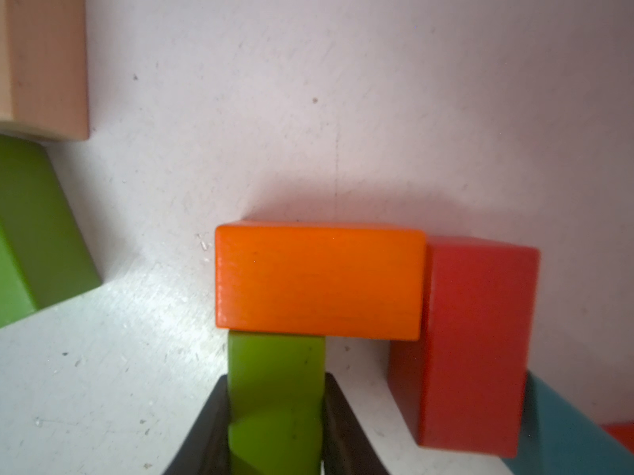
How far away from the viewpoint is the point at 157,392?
0.109 metres

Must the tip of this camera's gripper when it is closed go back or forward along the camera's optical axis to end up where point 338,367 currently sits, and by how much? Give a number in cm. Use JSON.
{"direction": "forward", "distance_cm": 2.0}

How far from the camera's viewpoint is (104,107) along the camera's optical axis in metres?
0.094

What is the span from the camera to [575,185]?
0.113 m

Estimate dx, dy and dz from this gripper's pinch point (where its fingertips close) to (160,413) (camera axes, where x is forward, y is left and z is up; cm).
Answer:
(1.6, 5.7, -2.3)

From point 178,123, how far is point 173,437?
126mm

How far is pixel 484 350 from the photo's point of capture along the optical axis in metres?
0.084

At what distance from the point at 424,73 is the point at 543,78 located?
4.2cm

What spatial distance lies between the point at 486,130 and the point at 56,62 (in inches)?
6.15

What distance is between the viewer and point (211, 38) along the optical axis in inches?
3.71

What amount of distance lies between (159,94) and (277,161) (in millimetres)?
52

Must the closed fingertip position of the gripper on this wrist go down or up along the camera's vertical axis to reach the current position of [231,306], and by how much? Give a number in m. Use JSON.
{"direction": "up", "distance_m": 0.032}

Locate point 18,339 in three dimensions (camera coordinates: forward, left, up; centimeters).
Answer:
(10.1, 13.3, -4.3)

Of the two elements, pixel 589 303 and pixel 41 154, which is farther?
pixel 589 303

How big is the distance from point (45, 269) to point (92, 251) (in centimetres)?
1.8

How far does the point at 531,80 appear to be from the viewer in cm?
10.7

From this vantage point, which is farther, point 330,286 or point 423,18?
point 423,18

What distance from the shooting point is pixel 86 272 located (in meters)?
0.094

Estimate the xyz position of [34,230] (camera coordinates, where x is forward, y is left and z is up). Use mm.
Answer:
(82, 101, 2)

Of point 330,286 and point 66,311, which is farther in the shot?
point 66,311

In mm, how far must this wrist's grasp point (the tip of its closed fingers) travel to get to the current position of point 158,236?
73

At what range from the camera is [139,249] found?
0.101m

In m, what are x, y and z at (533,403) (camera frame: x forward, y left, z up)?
(0.088, -0.062, -0.045)

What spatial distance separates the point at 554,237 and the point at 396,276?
0.250ft

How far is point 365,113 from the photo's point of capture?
0.335 feet
